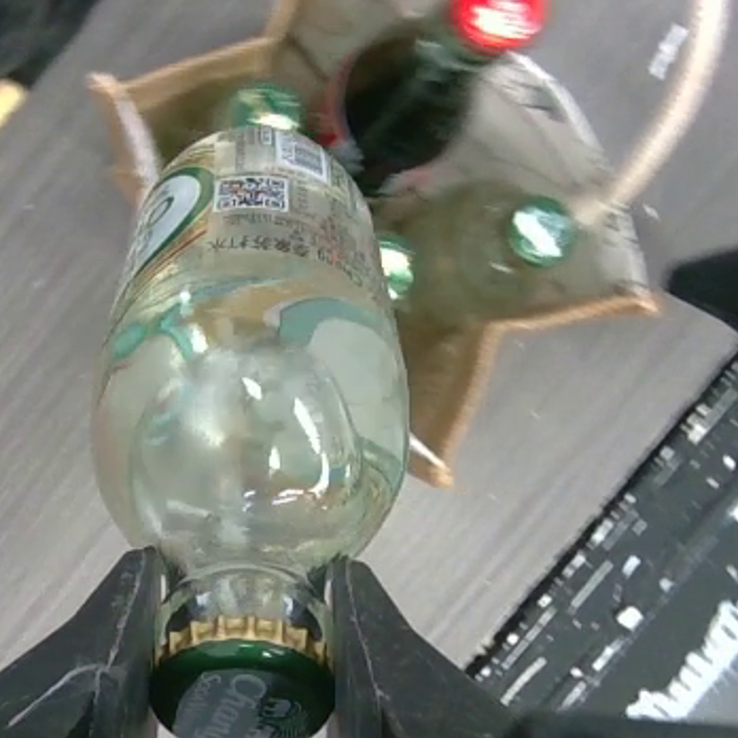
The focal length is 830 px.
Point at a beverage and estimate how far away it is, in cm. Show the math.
Location: (399, 102)
Edge pixels: (395, 29), (472, 103)
Apparent span = sqrt((472 - 395)^2 + (103 - 29)^2) = 107 px
Real span ≈ 3.7 cm
Depth = focal length * real span / apparent span = 830 * 3.7 / 107 = 28.7 cm
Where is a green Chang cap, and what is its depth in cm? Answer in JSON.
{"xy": [242, 686], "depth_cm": 11.5}
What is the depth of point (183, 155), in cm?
20.7
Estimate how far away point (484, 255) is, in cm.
33.8
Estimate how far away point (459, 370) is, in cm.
36.2
